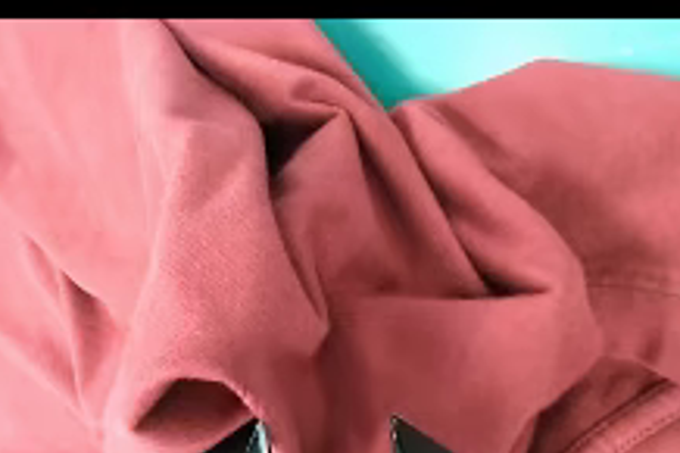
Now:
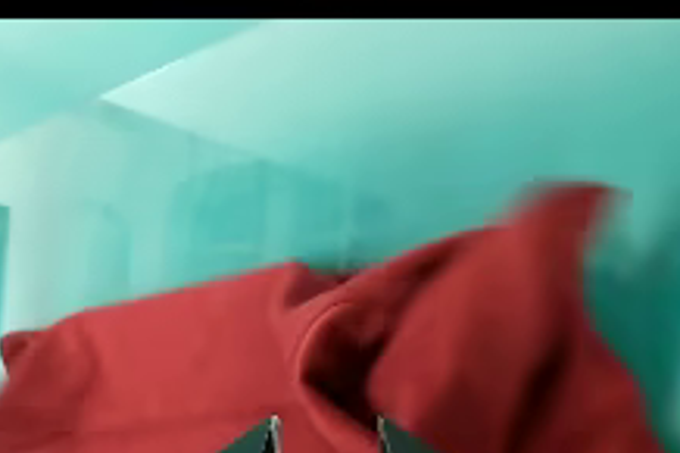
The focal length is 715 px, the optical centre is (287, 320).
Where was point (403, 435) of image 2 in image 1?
on the gripper
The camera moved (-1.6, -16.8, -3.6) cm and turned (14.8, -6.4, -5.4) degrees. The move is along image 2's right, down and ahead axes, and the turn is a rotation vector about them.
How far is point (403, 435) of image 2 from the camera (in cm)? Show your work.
Same point in image 1: it moves with the camera, so can't triangulate
Depth by eye ≈ 14.8 cm
